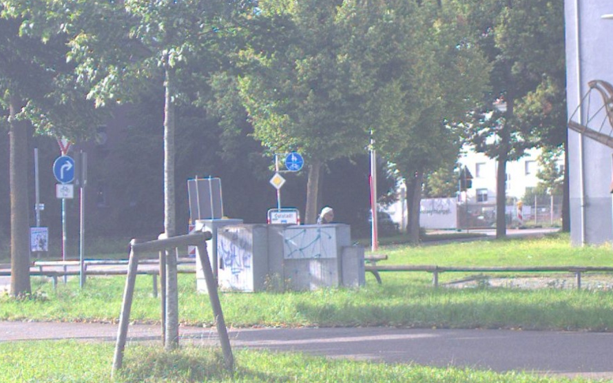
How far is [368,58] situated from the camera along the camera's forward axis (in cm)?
7459

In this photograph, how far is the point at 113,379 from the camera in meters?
19.2

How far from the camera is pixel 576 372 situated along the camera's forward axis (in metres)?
20.2

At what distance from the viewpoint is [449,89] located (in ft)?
254

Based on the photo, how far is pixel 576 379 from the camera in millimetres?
18282

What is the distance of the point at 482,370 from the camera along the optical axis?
19.7 m

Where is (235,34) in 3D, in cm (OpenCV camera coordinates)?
(-59, -129, 1955)

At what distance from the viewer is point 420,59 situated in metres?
77.1

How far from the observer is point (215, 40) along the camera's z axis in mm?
19121

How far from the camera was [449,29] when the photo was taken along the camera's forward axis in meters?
79.0
